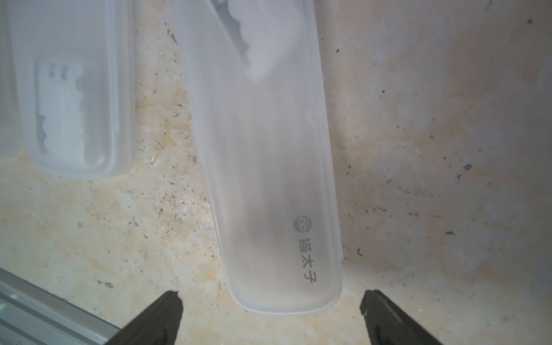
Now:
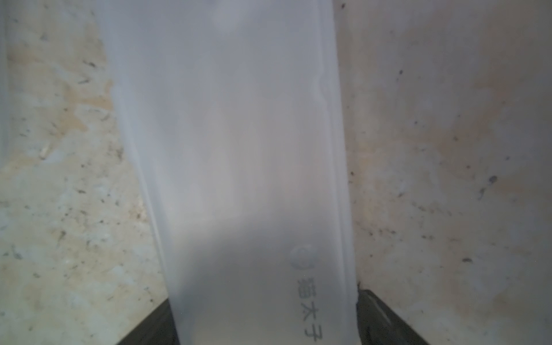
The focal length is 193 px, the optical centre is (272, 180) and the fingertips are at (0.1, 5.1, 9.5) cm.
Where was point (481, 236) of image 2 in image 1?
[461, 213]
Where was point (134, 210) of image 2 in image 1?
[202, 195]
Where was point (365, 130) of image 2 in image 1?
[358, 134]
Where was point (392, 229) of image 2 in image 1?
[383, 207]
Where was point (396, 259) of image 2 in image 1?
[387, 231]
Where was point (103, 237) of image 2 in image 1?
[184, 212]
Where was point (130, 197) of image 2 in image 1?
[200, 186]
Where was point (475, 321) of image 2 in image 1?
[462, 285]
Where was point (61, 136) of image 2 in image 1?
[162, 149]
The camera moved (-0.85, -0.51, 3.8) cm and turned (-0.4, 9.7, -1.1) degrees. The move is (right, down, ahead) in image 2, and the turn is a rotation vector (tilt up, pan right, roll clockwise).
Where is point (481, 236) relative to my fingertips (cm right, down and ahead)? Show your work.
Match in image 1: (461, 213)
Lens distortion: small
Without the rotation = (461, 213) rotated by (0.4, -9.7, 1.1) degrees = (405, 210)
Parallax in x = 405 − 481 = -76 px
Pixels from centre = 405 − 272 = 133 px
Depth = (focal length × move right − pixels from centre × move ahead) / parallax = (193 × (-0.85) − 133 × 3.8) / (-76) = (-164.05 − 505.4) / (-76) = -669.45 / (-76) = 8.8 cm
Right of the camera ≈ 9.5 cm
Down from the camera ≈ 2.4 cm
From the fingertips = (right, down, depth) − fingertips = (9.5, 2.4, 8.8) − (0.1, 5.1, 9.5) = (9.4, -2.7, -0.7) cm
Between the fingers? no
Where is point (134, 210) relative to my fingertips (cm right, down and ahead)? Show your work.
Match in image 1: (202, 195)
Lens distortion: small
Without the rotation = (202, 195) rotated by (0.4, -9.7, 1.1) degrees = (162, 193)
Parallax in x = 162 − 134 = 28 px
Pixels from centre = 162 − 272 = -110 px
Depth = (focal length × move right − pixels from centre × move ahead) / parallax = (193 × (-0.85) − (-110) × 3.8) / 28 = (-164.05 − (-418)) / 28 = 253.95 / 28 = 9.1 cm
Right of the camera = (x − centre x) × depth / focal length = (134 − 272) × 9.1 / 193 = -6.5 cm
Down from the camera = (y − centre y) × depth / focal length = (210 − 180) × 9.1 / 193 = 1.4 cm
From the fingertips = (right, down, depth) − fingertips = (-6.5, 1.4, 9.1) − (0.1, 5.1, 9.5) = (-6.6, -3.7, -0.4) cm
Between the fingers? no
